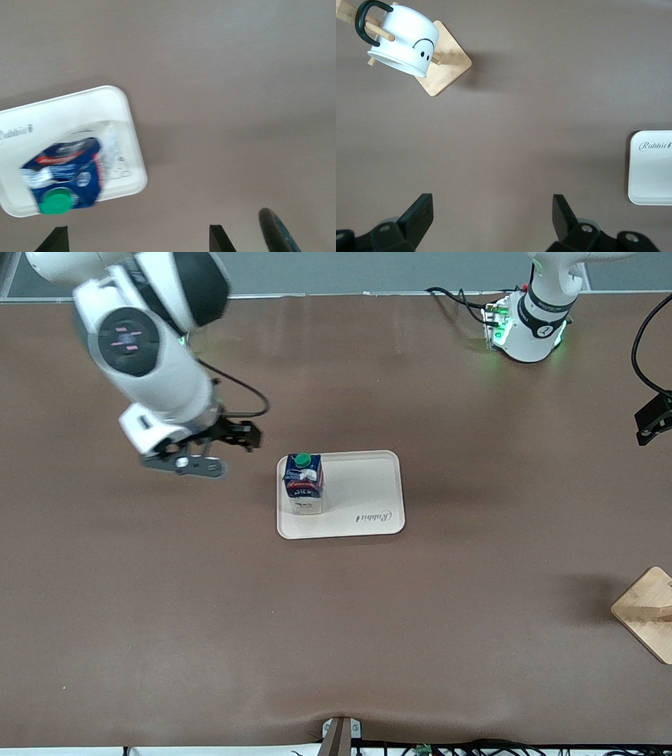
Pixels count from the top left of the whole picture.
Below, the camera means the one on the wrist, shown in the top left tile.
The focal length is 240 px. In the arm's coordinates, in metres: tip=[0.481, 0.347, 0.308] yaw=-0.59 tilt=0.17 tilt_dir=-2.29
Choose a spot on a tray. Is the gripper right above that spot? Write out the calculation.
Tray: at (11, 141)
Where the gripper would land: (150, 129)
Gap right in the image ≈ -0.264 m
Gap up in the image ≈ -0.019 m
Image right, in the arm's axes = (cos(yaw), sin(yaw)) = (cos(-0.59), sin(-0.59)) = (0.831, -0.556)
Image up, in the arm's axes = (-sin(yaw), cos(yaw)) = (0.556, 0.831)
Move = gap right * image right + gap up * image up = -0.264 * (0.831, -0.556) + (-0.019) * (0.556, 0.831) = (-0.230, 0.131) m
Target = tip + move = (0.481, 0.347) + (-0.230, 0.131) = (0.251, 0.478) m
Length of the move = sqrt((-0.230)^2 + 0.131^2) = 0.265 m
Lined up (within 0.02 m)? 0.265 >= 0.02, so no
